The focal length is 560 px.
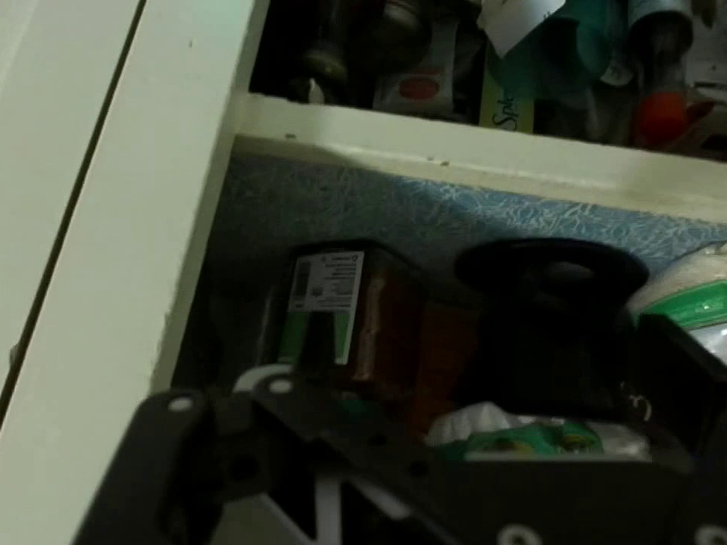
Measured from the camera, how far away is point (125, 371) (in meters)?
0.190

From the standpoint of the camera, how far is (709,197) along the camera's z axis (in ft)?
0.876

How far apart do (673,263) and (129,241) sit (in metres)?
0.279

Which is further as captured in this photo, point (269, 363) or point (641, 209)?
point (269, 363)

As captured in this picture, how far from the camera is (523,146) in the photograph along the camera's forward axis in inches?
10.63

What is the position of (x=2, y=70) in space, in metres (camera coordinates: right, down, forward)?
(-0.146, -0.082, 0.229)

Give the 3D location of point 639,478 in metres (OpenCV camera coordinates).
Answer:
(0.046, 0.034, 0.090)

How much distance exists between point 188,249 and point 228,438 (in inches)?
4.37

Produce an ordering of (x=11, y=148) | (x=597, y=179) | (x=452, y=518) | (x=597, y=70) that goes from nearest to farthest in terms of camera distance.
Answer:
(x=452, y=518), (x=11, y=148), (x=597, y=179), (x=597, y=70)

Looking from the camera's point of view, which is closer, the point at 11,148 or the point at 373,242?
the point at 11,148

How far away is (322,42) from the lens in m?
0.321

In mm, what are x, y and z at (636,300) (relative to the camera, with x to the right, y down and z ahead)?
(159, 16, 319)

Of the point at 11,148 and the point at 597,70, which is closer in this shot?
the point at 11,148

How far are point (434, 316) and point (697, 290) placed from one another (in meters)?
0.199

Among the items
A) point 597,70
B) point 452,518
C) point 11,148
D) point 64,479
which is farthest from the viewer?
point 597,70

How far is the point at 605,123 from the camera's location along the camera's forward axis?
45.5 centimetres

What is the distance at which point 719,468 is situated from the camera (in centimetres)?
8.3

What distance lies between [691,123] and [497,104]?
15.0 cm

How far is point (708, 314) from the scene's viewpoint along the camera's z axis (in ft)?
0.889

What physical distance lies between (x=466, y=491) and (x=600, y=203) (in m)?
0.233

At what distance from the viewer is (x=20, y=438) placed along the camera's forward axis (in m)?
0.182

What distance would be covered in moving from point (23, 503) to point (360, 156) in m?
0.186

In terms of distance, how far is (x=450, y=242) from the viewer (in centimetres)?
32.8
